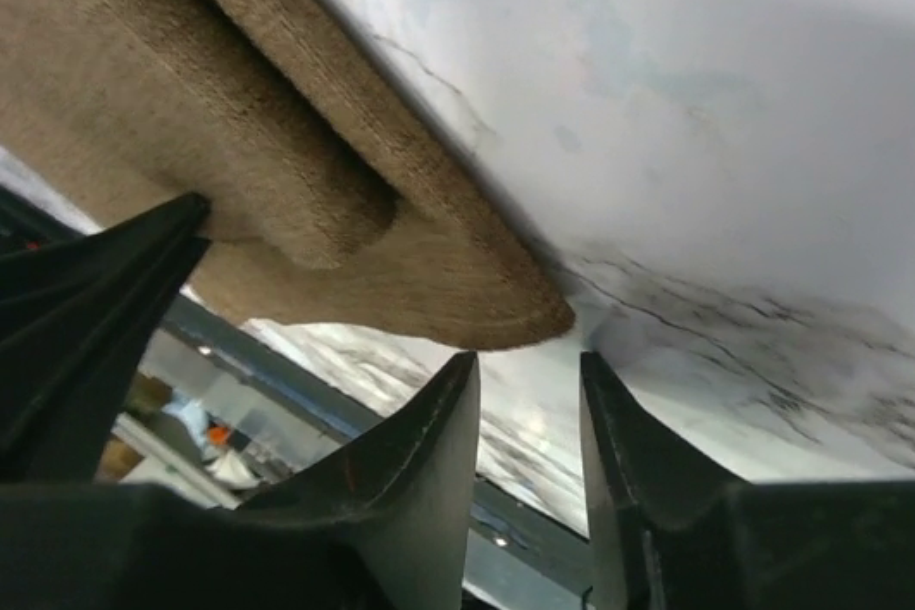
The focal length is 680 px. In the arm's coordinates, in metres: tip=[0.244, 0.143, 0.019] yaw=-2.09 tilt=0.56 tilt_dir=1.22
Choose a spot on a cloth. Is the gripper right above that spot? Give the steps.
Cloth: pixel (174, 64)
Spot straight below the gripper: (549, 339)
Gap right in the picture ~ -0.057 m
Gap up in the picture ~ 0.067 m
Picture right, in the arm's axes = (cos(yaw), sin(yaw)) = (cos(-2.09), sin(-2.09)) = (-0.496, -0.868)
Picture up, in the arm's axes = (-sin(yaw), cos(yaw)) = (0.868, -0.496)
Move = gap right * picture right + gap up * picture up = -0.057 * (-0.496, -0.868) + 0.067 * (0.868, -0.496) = (0.086, 0.016) m
Goal = tip + move = (0.244, 0.143) + (0.086, 0.016) = (0.330, 0.159) m
Distance to move = sqrt(0.086**2 + 0.016**2) = 0.087 m
Lined up (within 0.02 m)? 0.087 >= 0.02, so no
